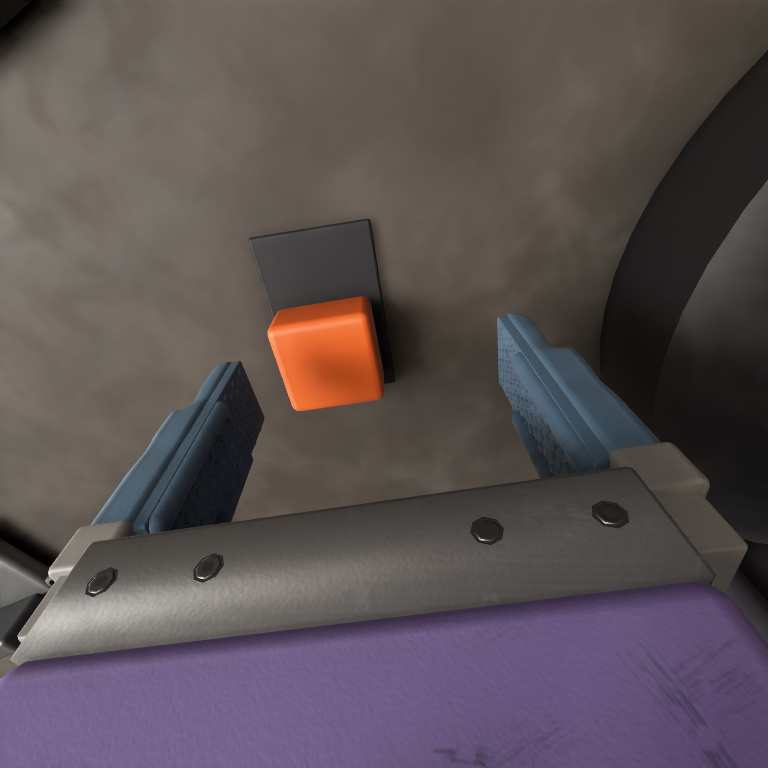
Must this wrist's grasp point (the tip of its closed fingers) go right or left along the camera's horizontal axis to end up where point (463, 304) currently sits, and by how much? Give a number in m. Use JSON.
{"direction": "right", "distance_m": 0.043}

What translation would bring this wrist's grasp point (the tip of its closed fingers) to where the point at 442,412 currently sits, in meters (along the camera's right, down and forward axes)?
(0.038, 0.022, 0.079)

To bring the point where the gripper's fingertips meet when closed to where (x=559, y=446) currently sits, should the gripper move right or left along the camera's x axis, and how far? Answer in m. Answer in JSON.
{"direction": "right", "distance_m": 0.047}

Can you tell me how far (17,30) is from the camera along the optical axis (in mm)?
139

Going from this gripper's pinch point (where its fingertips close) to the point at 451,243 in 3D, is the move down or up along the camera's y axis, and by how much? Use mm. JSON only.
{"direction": "up", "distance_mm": 59}

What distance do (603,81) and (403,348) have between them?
134mm

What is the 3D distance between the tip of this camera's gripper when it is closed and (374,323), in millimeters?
47

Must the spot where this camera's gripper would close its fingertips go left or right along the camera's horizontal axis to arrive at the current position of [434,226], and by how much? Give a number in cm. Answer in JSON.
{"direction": "right", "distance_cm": 2.7}

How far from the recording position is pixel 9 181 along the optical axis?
6.45 inches

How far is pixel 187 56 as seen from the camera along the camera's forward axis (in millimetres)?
144

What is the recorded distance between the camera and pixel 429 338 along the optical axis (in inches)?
8.14

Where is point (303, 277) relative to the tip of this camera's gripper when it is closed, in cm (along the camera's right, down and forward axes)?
(-3.3, -4.4, 3.2)

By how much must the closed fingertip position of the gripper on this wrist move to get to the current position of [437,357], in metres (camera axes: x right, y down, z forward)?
(0.033, -0.009, 0.060)

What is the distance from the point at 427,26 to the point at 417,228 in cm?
6.8

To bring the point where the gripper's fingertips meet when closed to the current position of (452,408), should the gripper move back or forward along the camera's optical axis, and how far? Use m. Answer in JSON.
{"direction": "forward", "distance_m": 0.078}

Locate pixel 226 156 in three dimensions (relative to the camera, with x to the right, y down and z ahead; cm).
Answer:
(-6.3, -9.2, 16.1)

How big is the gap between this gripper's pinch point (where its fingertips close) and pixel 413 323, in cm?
5.8

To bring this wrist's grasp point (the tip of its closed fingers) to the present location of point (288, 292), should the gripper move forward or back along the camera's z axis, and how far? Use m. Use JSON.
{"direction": "forward", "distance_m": 0.035}

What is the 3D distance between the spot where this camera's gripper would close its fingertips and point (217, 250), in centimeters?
9.4

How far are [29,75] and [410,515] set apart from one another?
0.206m
